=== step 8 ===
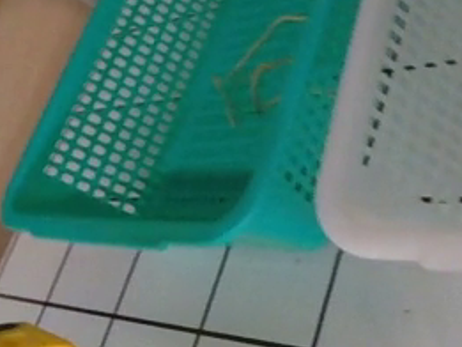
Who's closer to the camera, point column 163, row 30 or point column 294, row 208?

point column 294, row 208

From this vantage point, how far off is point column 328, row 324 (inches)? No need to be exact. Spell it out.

sixteen inches

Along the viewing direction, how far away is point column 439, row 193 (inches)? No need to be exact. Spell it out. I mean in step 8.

fourteen inches

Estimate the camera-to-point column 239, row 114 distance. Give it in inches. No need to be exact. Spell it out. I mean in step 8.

twenty-two inches

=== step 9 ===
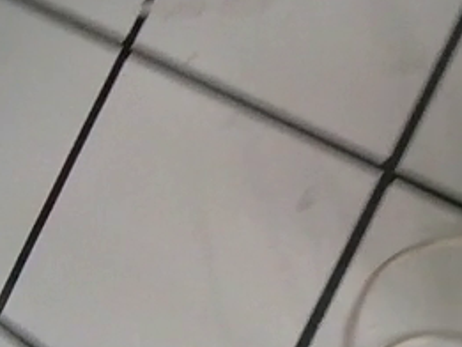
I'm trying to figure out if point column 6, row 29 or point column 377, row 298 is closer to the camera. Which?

point column 377, row 298

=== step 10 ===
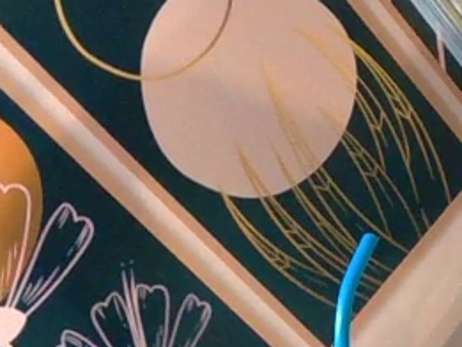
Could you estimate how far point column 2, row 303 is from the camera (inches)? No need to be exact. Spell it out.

twenty-eight inches

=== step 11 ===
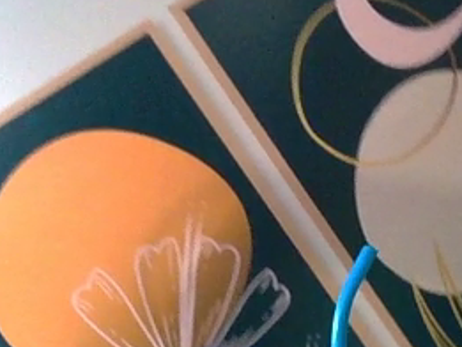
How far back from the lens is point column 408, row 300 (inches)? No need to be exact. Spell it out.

thirty inches

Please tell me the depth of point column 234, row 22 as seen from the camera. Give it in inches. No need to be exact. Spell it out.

twenty-nine inches

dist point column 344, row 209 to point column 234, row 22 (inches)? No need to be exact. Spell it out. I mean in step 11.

nine inches

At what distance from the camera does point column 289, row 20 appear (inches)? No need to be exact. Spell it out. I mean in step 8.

twenty-two inches

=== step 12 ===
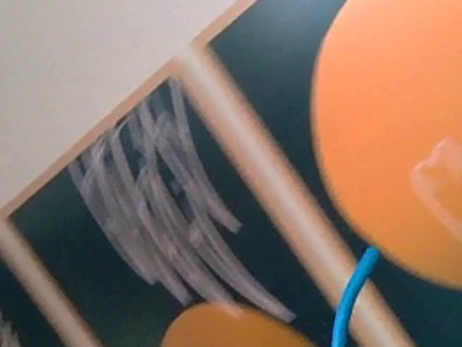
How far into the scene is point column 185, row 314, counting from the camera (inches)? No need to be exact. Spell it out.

twenty-eight inches

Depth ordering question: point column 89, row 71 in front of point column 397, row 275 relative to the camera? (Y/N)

N

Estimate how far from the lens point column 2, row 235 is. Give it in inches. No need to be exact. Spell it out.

thirty-two inches

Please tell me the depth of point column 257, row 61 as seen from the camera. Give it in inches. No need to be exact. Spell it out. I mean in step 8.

twenty-three inches

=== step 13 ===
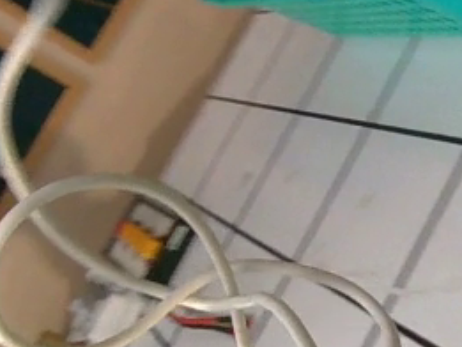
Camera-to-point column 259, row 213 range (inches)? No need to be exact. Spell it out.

twenty inches

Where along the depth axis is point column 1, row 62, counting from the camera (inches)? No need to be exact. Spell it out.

twenty-eight inches

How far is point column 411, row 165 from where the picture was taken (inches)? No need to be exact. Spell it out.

fifteen inches

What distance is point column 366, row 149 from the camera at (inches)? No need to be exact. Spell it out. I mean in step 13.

seventeen inches

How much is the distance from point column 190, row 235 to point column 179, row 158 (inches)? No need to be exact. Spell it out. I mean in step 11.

three inches

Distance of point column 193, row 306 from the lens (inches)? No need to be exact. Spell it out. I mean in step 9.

eight inches

